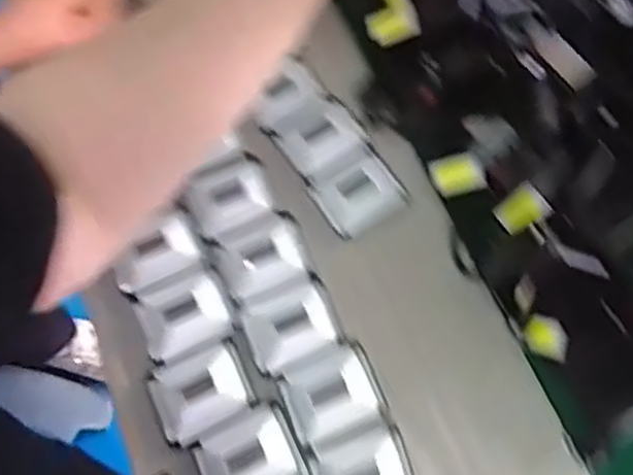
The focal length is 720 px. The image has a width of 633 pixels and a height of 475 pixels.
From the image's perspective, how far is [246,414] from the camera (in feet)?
2.09

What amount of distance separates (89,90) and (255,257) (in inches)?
12.95

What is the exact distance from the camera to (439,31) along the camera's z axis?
69.3 cm

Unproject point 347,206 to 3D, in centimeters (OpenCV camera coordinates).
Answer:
(3.0, -3.0, 68.8)

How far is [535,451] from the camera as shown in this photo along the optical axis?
60.6cm

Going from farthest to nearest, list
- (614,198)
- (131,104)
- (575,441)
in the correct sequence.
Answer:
1. (614,198)
2. (575,441)
3. (131,104)

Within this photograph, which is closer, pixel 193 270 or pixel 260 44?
pixel 260 44

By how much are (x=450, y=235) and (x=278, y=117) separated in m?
0.21

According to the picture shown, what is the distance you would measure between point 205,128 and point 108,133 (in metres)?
0.05

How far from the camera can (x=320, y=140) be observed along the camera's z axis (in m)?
0.71

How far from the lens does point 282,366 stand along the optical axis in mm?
646

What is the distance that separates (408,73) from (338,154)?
0.11m

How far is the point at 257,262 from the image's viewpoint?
67.3cm

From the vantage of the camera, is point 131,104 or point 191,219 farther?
point 191,219

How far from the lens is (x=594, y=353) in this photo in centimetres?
61.8

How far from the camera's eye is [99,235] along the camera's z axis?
1.268ft

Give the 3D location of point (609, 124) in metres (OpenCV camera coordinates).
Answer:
(0.290, -0.111, 0.686)

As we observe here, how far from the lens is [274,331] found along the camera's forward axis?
651 mm

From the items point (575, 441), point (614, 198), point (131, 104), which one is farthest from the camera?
point (614, 198)

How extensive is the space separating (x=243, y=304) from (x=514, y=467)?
0.884 ft

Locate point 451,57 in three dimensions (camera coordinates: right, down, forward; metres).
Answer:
(0.134, -0.179, 0.696)

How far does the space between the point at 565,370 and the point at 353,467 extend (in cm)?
19.7
